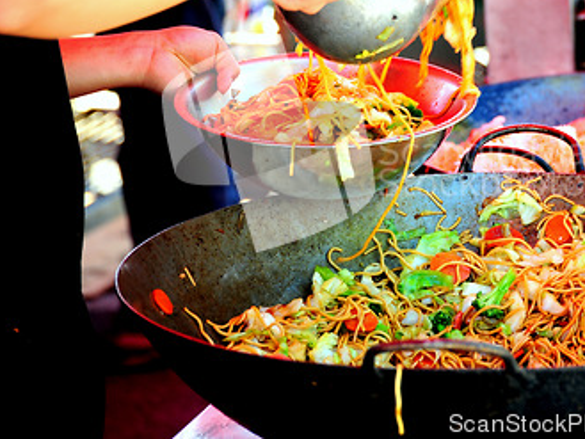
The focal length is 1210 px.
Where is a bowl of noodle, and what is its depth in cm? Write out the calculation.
Location: (328, 125)
Edges: (182, 118), (473, 107)
Size in the image = √((473 - 182)² + (118 - 107)²) = 291 px
Actual size ≈ 25.6 cm
Depth = focal length · actual size / size in the image = 1210 · 25.6 / 291 = 106.4 cm
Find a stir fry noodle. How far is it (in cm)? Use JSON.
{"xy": [477, 294], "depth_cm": 110.7}
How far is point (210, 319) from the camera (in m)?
1.097
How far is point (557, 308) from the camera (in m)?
1.079
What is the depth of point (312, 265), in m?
1.175
